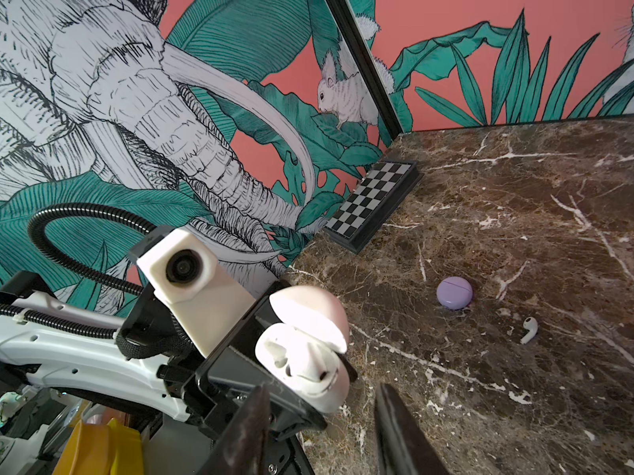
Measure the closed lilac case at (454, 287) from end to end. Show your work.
Physical size ≈ 4.9 cm
Opposite edges: (454, 276), (454, 310)
Size in pixels = 310 - 276 = 34 px
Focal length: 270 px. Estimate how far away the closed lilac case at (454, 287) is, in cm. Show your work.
Distance = focal length · physical size / size in pixels = 270 · 4.9 / 34 = 38.9 cm
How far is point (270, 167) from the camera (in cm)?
70.3
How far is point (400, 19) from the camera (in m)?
0.616
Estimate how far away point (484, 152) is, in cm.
56.9
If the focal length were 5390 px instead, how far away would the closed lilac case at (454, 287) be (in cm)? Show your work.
Distance = focal length · physical size / size in pixels = 5390 · 4.9 / 34 = 776.8 cm
